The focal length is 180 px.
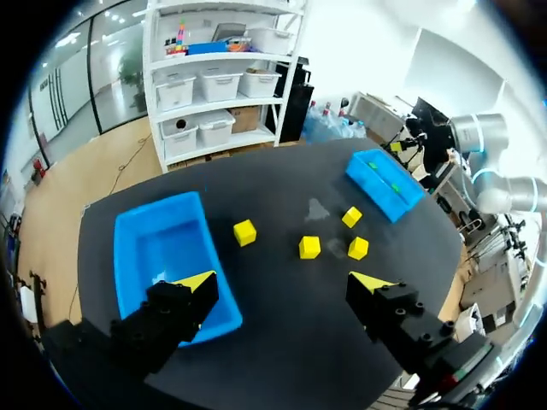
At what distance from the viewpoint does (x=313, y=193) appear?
444 millimetres

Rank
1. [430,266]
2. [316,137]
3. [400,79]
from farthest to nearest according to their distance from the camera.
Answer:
[400,79], [316,137], [430,266]

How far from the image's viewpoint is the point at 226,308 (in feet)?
0.788

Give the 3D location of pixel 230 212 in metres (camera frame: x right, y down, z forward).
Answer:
(-0.106, 0.007, 0.362)

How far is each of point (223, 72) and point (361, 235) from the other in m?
1.447

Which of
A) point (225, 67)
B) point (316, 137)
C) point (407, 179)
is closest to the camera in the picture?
point (407, 179)

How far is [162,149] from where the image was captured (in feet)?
3.852

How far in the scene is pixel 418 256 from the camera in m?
0.379

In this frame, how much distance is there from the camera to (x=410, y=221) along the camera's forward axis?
0.461 metres

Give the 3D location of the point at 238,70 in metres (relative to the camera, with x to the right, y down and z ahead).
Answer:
(-0.351, -1.109, 1.095)

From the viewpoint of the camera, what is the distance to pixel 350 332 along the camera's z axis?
0.246m

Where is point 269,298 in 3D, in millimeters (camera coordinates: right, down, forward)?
(-20, 147, 269)

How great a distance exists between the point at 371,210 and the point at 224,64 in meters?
1.737

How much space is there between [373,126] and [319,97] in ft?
3.343

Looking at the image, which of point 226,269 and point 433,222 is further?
point 433,222

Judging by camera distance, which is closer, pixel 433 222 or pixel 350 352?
pixel 350 352

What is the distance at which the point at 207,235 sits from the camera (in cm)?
24.3

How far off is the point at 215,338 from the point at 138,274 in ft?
0.574

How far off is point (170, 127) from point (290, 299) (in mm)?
1411

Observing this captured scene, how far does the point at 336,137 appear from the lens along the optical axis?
1.650 meters

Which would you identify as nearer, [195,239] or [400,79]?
[195,239]

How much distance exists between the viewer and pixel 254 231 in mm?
313

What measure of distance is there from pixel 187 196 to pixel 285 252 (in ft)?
0.668
